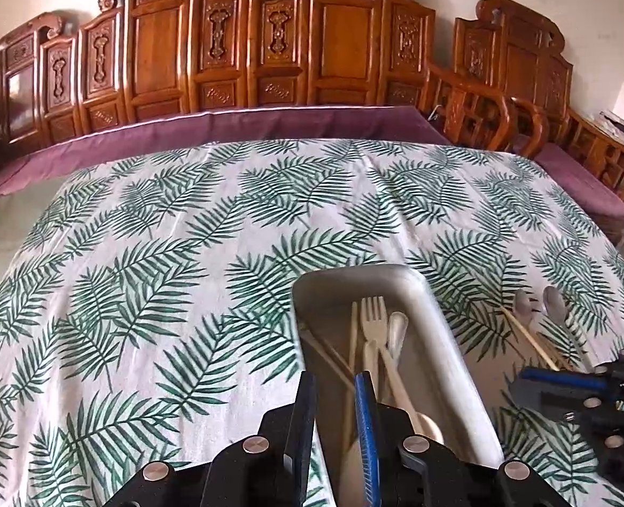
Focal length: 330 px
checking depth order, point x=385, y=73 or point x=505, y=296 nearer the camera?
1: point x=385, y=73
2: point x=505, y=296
2
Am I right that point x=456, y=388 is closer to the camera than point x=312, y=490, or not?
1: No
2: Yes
1
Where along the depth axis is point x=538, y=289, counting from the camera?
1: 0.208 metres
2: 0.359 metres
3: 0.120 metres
2
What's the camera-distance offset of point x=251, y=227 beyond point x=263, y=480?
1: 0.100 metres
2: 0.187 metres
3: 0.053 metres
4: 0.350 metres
4
